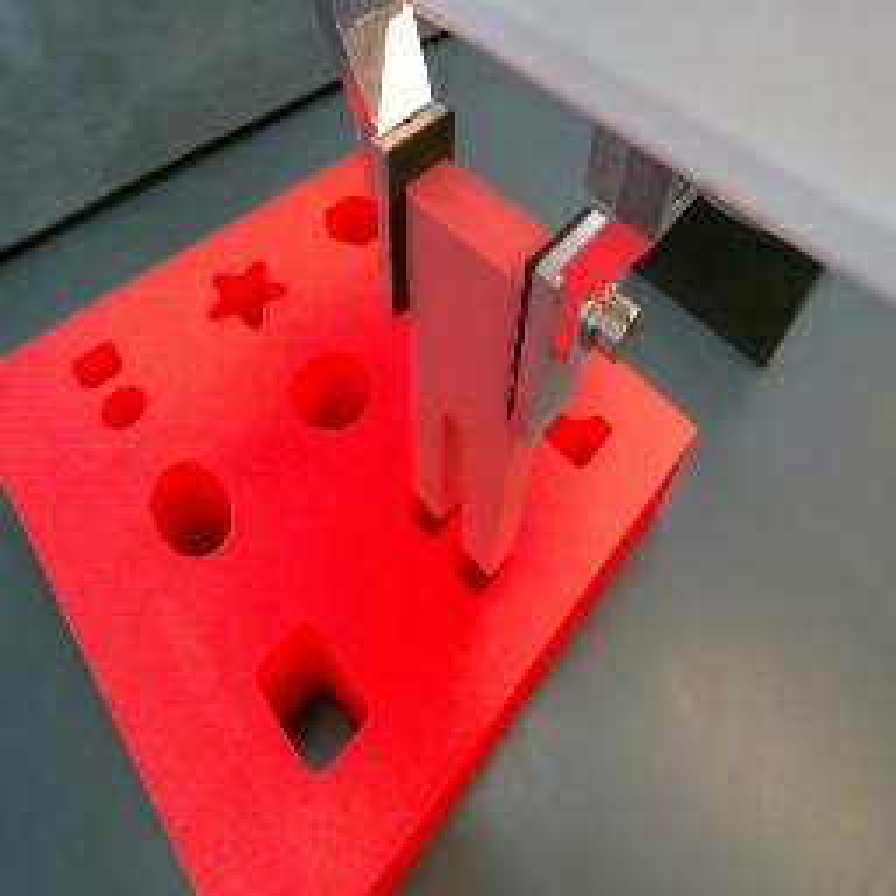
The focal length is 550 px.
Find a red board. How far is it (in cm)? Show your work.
Location: (208, 467)
Opposite edges: (36, 343), (513, 705)
Size in pixels = sqrt((513 - 36)^2 + (705 - 343)^2) = 599 px
Real size ≈ 23.6 cm
Depth = focal length * real size / size in pixels = 550 * 23.6 / 599 = 21.7 cm
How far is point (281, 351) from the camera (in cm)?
25.0
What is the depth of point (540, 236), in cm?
12.0
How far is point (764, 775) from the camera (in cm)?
22.4
